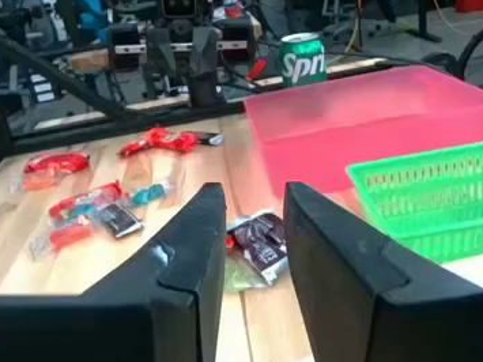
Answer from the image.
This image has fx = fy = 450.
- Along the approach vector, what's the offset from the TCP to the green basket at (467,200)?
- 25.0 centimetres
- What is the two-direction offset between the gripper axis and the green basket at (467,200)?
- right 20.7 centimetres, down 14.1 centimetres
